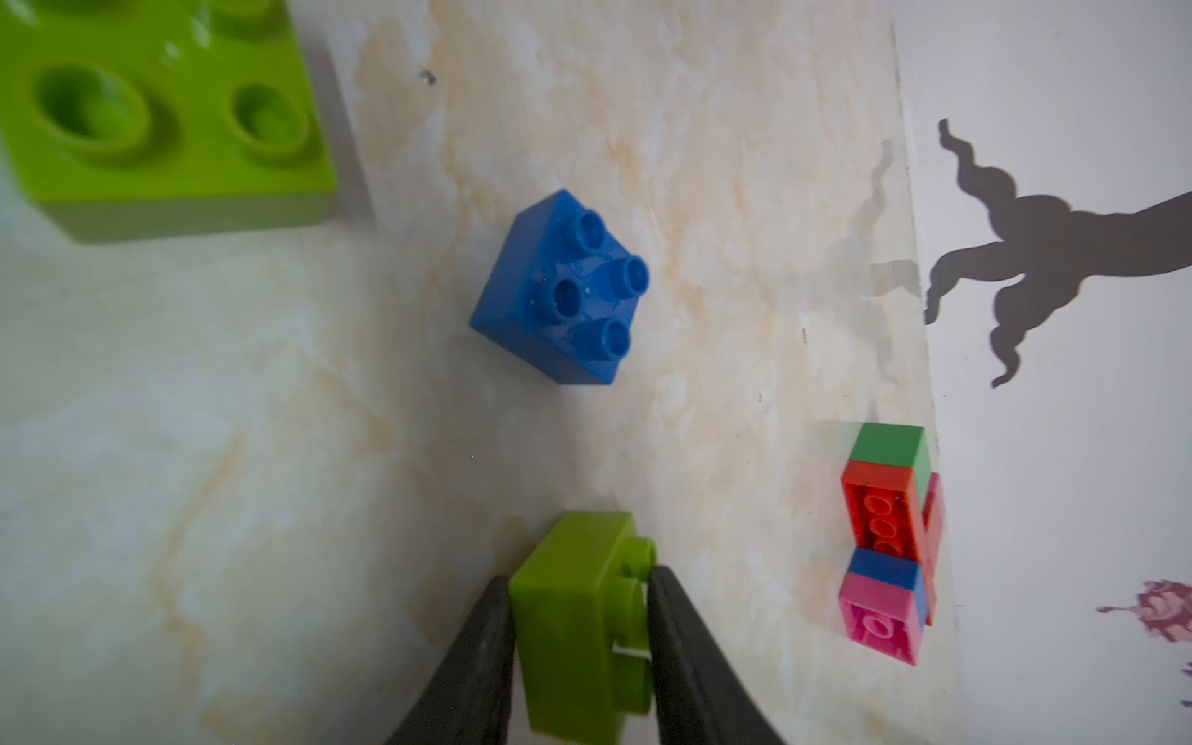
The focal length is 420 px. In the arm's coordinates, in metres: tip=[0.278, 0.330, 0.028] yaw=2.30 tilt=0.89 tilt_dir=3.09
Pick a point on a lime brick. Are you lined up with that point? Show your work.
Lime brick: pixel (580, 613)
Going straight down, the gripper lands at: (583, 596)
Gap right in the picture ≈ -0.012 m
Gap up in the picture ≈ 0.004 m
Picture right, in the arm's axes = (cos(yaw), sin(yaw)) = (cos(2.30), sin(2.30)) = (-0.666, 0.746)
Picture up, in the arm's axes = (-sin(yaw), cos(yaw)) = (-0.746, -0.666)
Move = gap right × picture right + gap up × picture up = -0.012 × (-0.666, 0.746) + 0.004 × (-0.746, -0.666) = (0.005, -0.012) m
Target = tip + move = (0.278, 0.330) + (0.005, -0.012) = (0.283, 0.318) m
Distance to move = √(0.005² + (-0.012)²) = 0.013 m
Lined up (within 0.02 m)? 0.013 < 0.02, so yes
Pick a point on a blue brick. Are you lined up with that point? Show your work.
Blue brick: pixel (561, 290)
Going straight down, the gripper lands at: (583, 596)
Gap right in the picture ≈ -0.013 m
Gap up in the picture ≈ 0.064 m
Picture right, in the arm's axes = (cos(yaw), sin(yaw)) = (cos(2.30), sin(2.30)) = (-0.666, 0.746)
Picture up, in the arm's axes = (-sin(yaw), cos(yaw)) = (-0.746, -0.666)
Move = gap right × picture right + gap up × picture up = -0.013 × (-0.666, 0.746) + 0.064 × (-0.746, -0.666) = (-0.039, -0.052) m
Target = tip + move = (0.278, 0.330) + (-0.039, -0.052) = (0.239, 0.278) m
Distance to move = √((-0.039)² + (-0.052)²) = 0.065 m
Lined up (within 0.02 m)? 0.065 ≥ 0.02, so no
